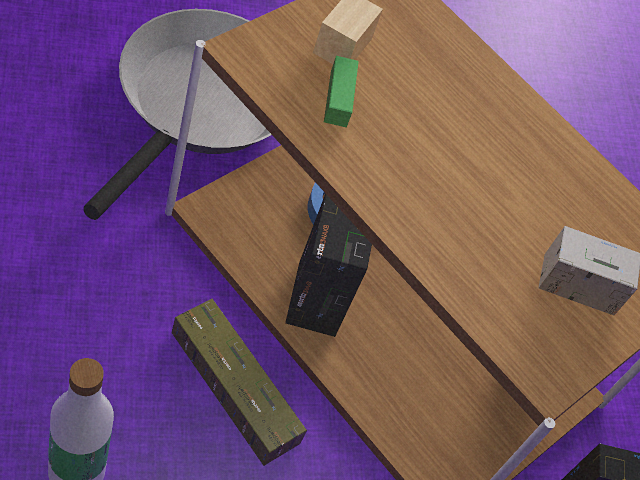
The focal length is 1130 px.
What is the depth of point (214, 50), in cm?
115.5
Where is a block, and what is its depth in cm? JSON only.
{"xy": [341, 91], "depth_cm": 112.8}
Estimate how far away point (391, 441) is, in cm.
128.0
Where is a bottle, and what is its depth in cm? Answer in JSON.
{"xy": [80, 426], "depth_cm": 105.7}
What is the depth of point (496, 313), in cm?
105.1
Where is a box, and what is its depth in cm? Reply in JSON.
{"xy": [328, 272], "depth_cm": 123.1}
